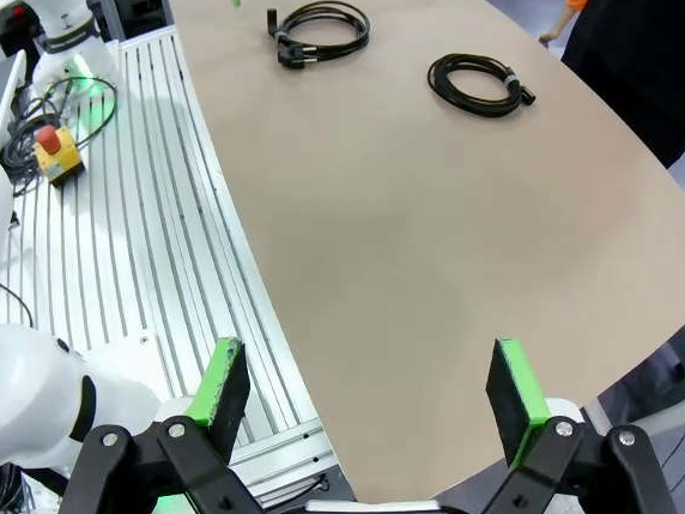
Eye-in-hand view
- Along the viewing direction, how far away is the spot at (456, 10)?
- The spot at (456, 10) lies at roughly 0.710 meters from the camera.
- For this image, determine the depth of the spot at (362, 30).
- The distance between the lens and the spot at (362, 30) is 0.633 meters.
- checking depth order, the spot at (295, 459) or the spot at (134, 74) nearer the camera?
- Between the spot at (295, 459) and the spot at (134, 74), the one closer to the camera is the spot at (295, 459).
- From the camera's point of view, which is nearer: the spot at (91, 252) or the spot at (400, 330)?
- Of the spot at (91, 252) and the spot at (400, 330), the shallower in depth is the spot at (400, 330).
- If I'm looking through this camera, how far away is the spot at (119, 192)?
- The spot at (119, 192) lies at roughly 0.657 meters from the camera.
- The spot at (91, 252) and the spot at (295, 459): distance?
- A string stretched from the spot at (91, 252) to the spot at (295, 459) would measure 0.436 meters.
